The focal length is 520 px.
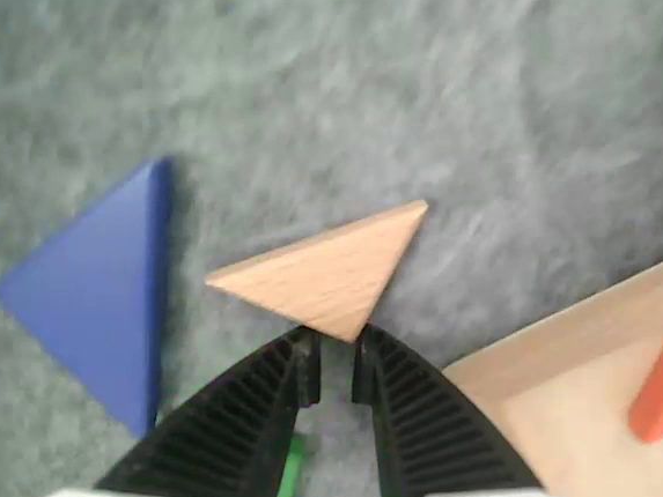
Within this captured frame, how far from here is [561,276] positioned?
12.0cm

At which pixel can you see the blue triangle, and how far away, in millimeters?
(97,283), 110 millimeters

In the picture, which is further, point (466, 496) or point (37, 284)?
point (37, 284)

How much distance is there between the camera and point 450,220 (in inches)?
4.53

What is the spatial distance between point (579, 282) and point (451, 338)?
3.2 centimetres

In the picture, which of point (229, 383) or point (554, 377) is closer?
point (229, 383)

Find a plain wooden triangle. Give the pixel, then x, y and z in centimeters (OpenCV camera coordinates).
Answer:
[324, 273], at (-0.1, 0.5, 10.7)

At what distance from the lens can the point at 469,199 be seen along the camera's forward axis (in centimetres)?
11.3

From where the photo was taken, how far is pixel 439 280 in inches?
4.74

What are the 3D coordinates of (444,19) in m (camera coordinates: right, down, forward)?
(0.022, -0.044, 0.100)

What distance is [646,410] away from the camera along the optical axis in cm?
12.7

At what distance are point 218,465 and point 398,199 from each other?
0.205 feet

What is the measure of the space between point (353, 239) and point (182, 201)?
3.8cm

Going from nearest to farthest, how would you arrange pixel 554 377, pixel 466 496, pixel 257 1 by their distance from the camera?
1. pixel 466 496
2. pixel 257 1
3. pixel 554 377

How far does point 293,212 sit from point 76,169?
0.148ft

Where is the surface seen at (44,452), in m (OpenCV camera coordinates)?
(-0.073, 0.052, 0.136)

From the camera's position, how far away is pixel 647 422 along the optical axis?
0.414 ft

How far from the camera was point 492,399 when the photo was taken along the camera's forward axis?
0.12 m

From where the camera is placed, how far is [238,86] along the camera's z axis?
0.341 ft
